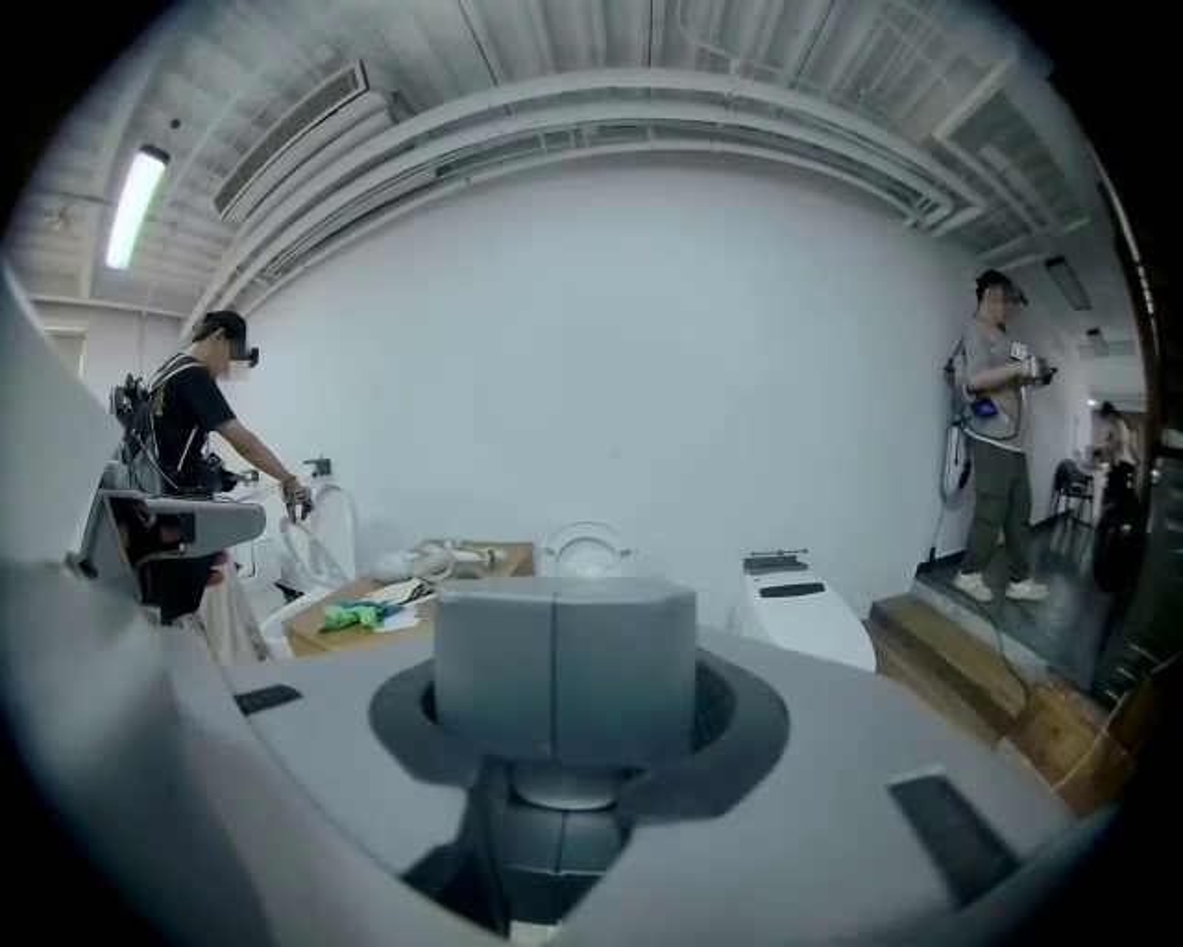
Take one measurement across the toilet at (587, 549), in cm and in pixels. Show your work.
Real size ≈ 31.4 cm
Endpoints: (542, 549), (631, 549)
Apparent size = 631 - 542 = 89 px
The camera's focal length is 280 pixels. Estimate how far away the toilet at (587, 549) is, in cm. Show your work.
Depth = focal length * real size / apparent size = 280 * 31.4 / 89 = 98.8 cm
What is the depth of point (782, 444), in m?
1.05
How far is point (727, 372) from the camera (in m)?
1.04
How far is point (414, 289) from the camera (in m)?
1.14
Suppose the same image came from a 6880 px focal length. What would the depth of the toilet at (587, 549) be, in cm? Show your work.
Depth = focal length * real size / apparent size = 6880 * 31.4 / 89 = 2427.3 cm
